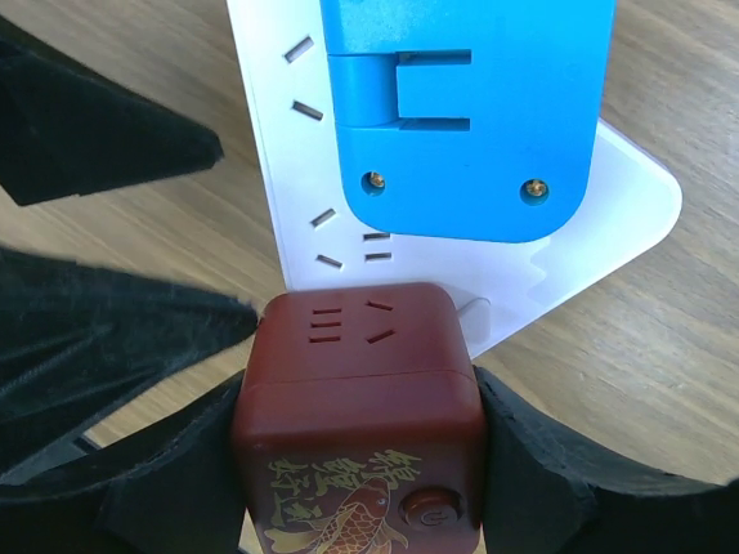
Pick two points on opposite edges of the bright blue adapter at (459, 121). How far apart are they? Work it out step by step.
Real size ≈ 5.2 cm
Edge pixels: (336, 121), (596, 121)
Apparent size = 596 − 336 = 260 px
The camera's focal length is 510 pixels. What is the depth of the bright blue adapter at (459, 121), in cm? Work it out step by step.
Depth = focal length × real size / apparent size = 510 × 5.2 / 260 = 10.2 cm
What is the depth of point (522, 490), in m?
0.09
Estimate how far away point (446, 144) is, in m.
0.10
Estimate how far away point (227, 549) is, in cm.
11.5
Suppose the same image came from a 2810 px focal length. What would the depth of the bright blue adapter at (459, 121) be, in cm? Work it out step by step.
Depth = focal length × real size / apparent size = 2810 × 5.2 / 260 = 56.2 cm
